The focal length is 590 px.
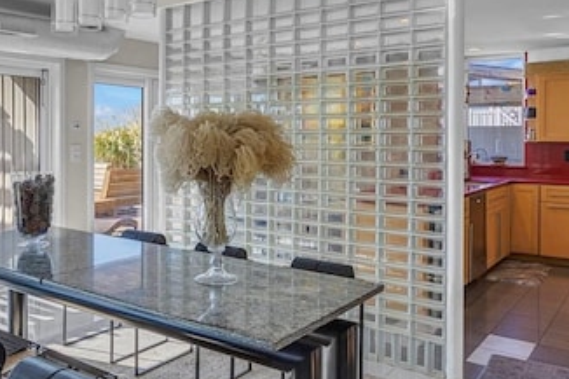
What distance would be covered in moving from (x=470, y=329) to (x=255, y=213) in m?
1.72

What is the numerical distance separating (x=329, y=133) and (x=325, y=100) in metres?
0.21

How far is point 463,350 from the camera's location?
146 inches

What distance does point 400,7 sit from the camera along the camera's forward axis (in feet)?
11.5

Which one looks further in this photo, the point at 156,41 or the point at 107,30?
the point at 156,41

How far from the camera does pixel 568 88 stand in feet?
21.5

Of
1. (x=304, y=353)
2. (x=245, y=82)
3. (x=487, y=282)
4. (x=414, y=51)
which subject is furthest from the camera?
(x=487, y=282)

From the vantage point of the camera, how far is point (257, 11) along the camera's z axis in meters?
4.03

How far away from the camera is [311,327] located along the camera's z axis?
186 cm

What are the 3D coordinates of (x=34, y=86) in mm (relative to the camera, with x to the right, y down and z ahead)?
(-2278, -935, 5145)

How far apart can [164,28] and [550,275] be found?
4.36m

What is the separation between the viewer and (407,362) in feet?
12.0

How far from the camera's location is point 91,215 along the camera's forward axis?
222 inches

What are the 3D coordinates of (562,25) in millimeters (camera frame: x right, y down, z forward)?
(2388, -1435, 5360)

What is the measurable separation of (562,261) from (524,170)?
3.68 feet

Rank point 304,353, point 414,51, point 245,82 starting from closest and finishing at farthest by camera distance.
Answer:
point 304,353 → point 414,51 → point 245,82

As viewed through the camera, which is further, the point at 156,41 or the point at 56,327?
the point at 156,41

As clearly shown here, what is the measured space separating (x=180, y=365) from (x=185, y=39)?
234cm

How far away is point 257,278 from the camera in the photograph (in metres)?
2.40

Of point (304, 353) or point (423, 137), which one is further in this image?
point (423, 137)

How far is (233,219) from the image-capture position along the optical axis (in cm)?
226

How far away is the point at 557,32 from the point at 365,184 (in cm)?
316

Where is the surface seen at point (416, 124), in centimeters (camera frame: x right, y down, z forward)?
(74, -38, 349)
